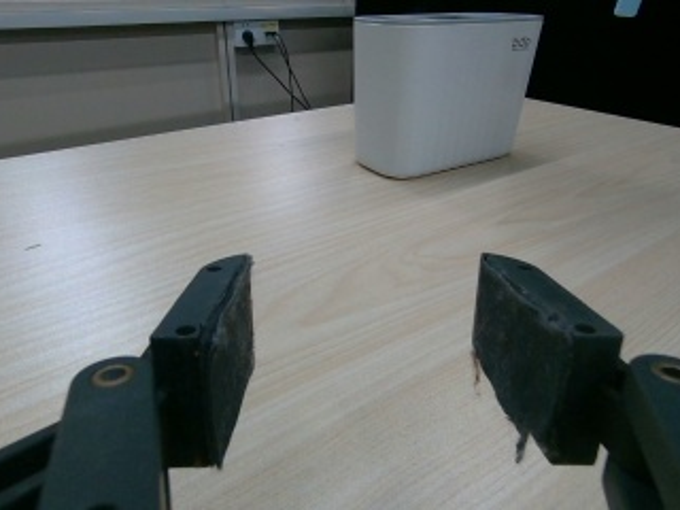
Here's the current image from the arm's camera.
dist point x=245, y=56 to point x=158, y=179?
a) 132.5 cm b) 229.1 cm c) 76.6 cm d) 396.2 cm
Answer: a)
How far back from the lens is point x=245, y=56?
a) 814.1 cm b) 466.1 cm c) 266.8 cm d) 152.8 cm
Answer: d)
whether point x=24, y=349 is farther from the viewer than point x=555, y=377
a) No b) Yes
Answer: b)
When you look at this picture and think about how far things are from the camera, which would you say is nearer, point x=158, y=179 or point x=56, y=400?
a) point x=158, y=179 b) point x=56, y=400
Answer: b)
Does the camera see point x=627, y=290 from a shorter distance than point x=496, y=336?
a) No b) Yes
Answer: a)
